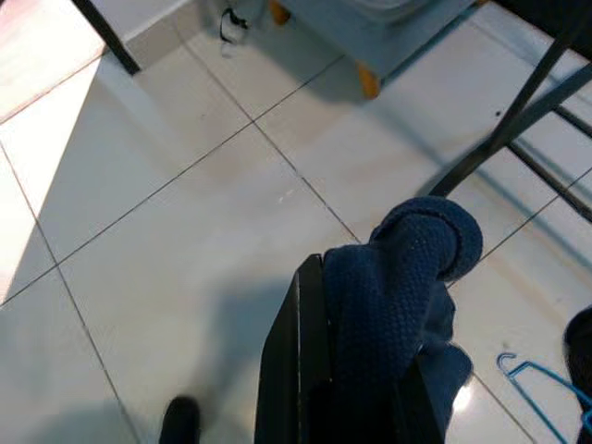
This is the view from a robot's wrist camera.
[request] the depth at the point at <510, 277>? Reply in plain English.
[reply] I'd say 63.3 cm.
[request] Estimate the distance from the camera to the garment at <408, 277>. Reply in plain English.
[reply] Somewhere near 7.8 cm.
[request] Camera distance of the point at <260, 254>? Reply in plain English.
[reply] 74.6 cm.
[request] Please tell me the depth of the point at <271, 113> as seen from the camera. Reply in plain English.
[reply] About 83.9 cm from the camera.
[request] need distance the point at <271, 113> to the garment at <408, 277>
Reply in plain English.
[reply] Somewhere around 80.3 cm.
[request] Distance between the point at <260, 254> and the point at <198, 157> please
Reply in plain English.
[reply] About 27.1 cm apart.
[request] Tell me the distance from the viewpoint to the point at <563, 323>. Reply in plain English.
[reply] I'd estimate 60.2 cm.
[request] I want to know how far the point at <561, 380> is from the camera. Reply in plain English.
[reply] Approximately 57.5 cm.
